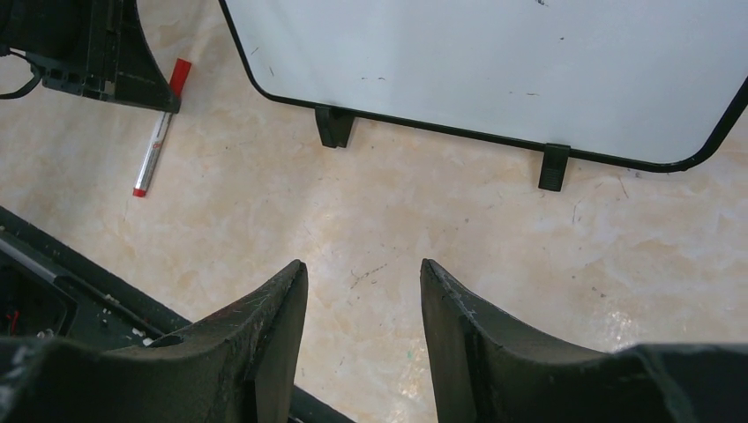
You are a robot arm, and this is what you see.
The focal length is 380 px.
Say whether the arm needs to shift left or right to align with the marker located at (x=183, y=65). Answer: left
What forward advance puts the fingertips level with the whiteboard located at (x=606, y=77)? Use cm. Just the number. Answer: 8.6
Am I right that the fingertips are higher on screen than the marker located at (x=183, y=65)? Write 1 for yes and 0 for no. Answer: 0
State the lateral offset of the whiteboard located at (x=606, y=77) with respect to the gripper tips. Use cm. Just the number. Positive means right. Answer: +11.5
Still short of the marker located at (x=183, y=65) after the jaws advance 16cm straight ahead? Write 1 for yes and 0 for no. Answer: 1
